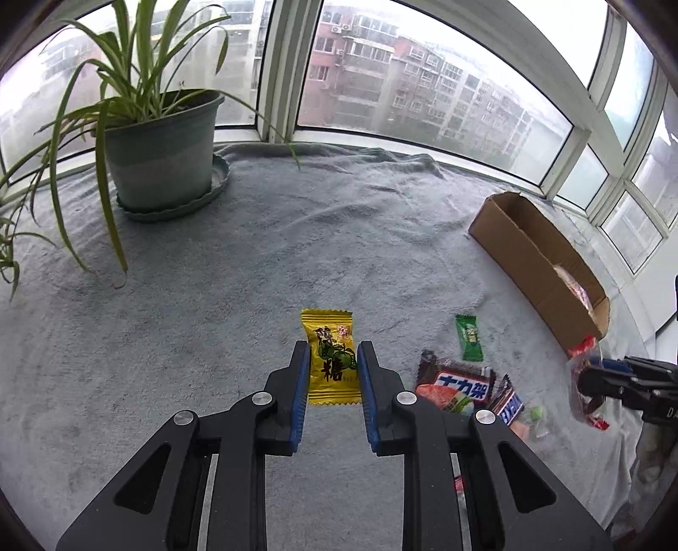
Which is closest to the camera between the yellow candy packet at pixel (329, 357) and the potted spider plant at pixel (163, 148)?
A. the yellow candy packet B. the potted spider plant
A
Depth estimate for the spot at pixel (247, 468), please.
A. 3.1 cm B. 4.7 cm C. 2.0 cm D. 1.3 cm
B
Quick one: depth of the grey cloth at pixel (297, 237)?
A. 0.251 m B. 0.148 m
A
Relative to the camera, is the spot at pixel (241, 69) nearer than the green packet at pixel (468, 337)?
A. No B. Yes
A
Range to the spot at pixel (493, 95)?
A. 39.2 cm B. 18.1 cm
A
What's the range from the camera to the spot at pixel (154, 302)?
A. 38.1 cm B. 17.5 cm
B
